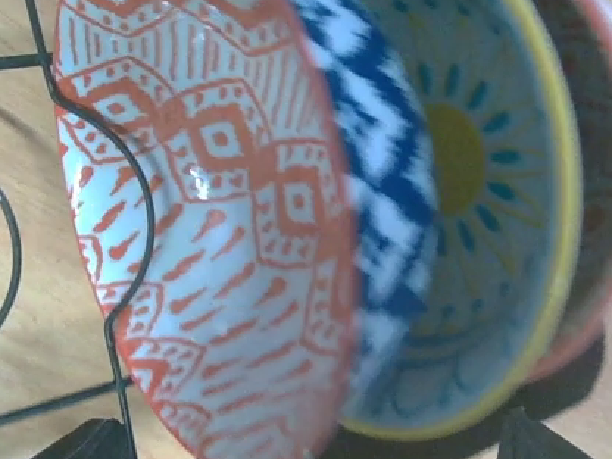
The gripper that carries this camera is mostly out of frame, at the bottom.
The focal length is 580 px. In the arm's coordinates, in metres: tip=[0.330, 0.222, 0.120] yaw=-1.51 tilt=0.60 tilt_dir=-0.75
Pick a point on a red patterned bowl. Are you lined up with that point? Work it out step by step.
Red patterned bowl: at (183, 46)
Where the gripper would land, going straight down: (281, 424)
Gap right in the picture ≈ -0.005 m
Gap up in the picture ≈ 0.082 m
Picture right, in the arm's axes = (cos(yaw), sin(yaw)) = (cos(-1.51), sin(-1.51)) = (0.061, -0.998)
Picture up, in the arm's axes = (-sin(yaw), cos(yaw)) = (0.998, 0.061)
Move = gap right × picture right + gap up × picture up = -0.005 × (0.061, -0.998) + 0.082 × (0.998, 0.061) = (0.082, 0.010) m
New position = tip + move = (0.330, 0.222) + (0.082, 0.010) = (0.412, 0.232) m
Distance to move = √(0.082² + 0.010²) = 0.083 m
Lined up (within 0.02 m)? 0.083 ≥ 0.02, so no
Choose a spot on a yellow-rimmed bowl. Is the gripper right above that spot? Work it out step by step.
Yellow-rimmed bowl: at (467, 31)
Where the gripper would land, going straight down: (281, 424)
Gap right in the picture ≈ 0.054 m
Gap up in the picture ≈ 0.083 m
Picture right, in the arm's axes = (cos(yaw), sin(yaw)) = (cos(-1.51), sin(-1.51)) = (0.061, -0.998)
Picture up, in the arm's axes = (-sin(yaw), cos(yaw)) = (0.998, 0.061)
Move = gap right × picture right + gap up × picture up = 0.054 × (0.061, -0.998) + 0.083 × (0.998, 0.061) = (0.086, -0.049) m
New position = tip + move = (0.330, 0.222) + (0.086, -0.049) = (0.416, 0.173) m
Distance to move = √(0.086² + (-0.049)²) = 0.099 m
Lined up (within 0.02 m)? 0.099 ≥ 0.02, so no
